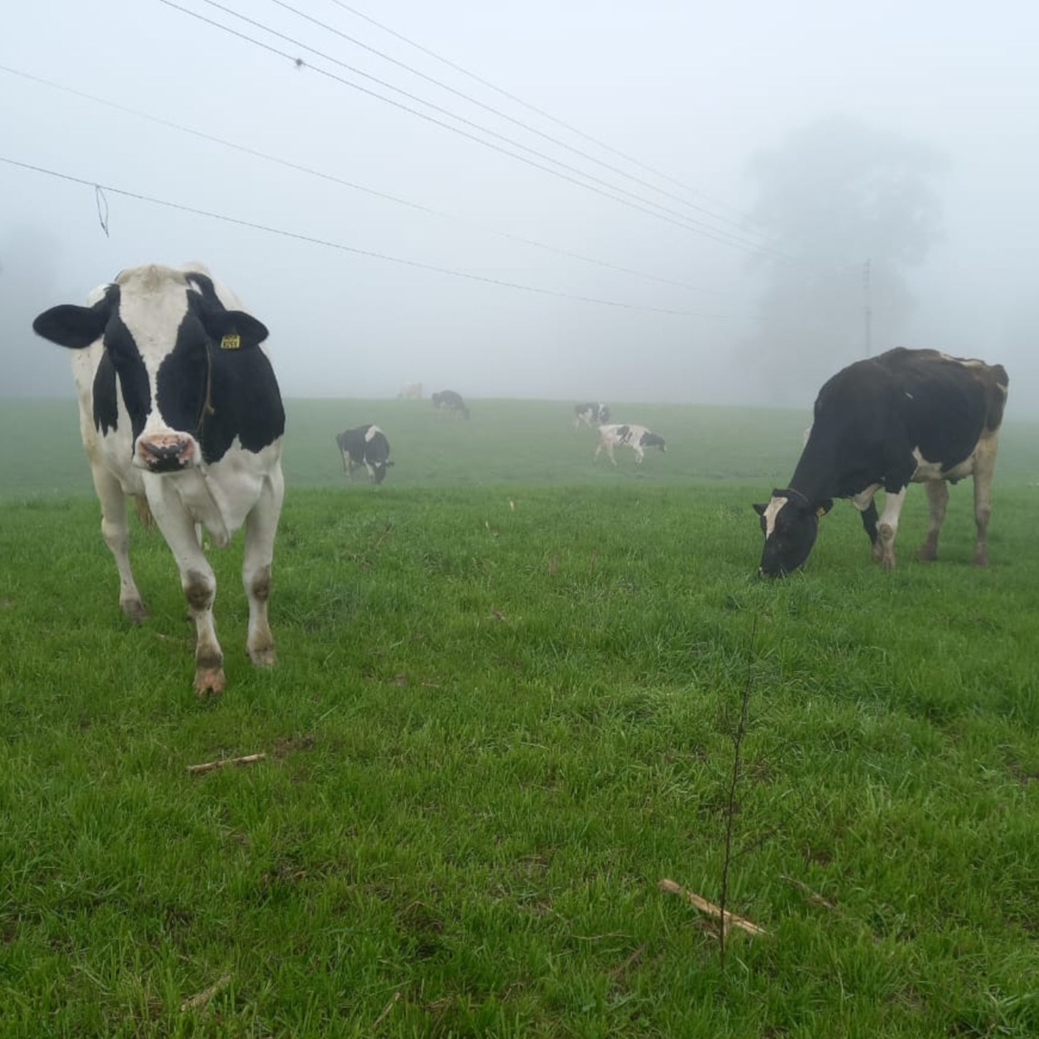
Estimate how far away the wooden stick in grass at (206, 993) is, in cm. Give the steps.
Edge pixels: (181, 1012), (232, 978)
Physical span ≈ 19.7 cm
Span in the image = sqrt((232 - 181)^2 + (1012 - 978)^2) = 61 px
Focal length ≈ 780 px
Depth = focal length * physical span / span in the image = 780 * 19.7 / 61 = 251.9 cm
